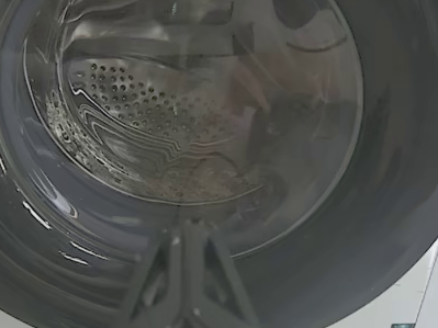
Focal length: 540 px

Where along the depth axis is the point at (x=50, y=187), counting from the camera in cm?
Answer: 51.2 centimeters.
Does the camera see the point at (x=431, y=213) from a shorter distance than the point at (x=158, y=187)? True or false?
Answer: True.
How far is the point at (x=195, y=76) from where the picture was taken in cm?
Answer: 49.7 centimeters.
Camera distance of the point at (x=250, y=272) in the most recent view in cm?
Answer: 51.1 centimeters.
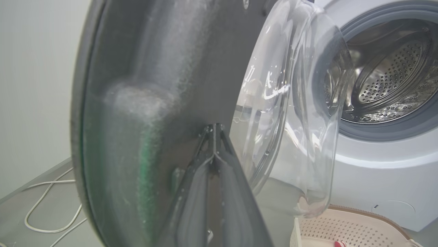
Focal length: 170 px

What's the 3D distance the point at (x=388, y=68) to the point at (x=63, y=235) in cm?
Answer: 135.8 centimeters.
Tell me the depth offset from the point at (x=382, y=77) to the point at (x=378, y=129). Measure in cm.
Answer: -22.3 centimeters.
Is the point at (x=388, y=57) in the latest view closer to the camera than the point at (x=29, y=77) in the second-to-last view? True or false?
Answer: False.
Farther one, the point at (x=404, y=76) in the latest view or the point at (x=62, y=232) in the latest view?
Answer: The point at (x=404, y=76) in the latest view.
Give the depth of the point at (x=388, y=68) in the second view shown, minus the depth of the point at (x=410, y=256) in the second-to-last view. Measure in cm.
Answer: 18.2 centimeters.
